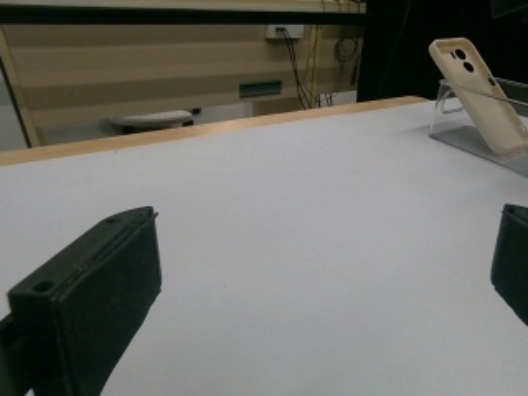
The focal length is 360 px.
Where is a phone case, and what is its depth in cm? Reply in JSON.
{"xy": [457, 60], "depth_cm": 47.7}
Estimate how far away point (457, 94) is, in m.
0.440
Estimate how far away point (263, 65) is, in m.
1.548
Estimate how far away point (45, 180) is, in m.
0.326
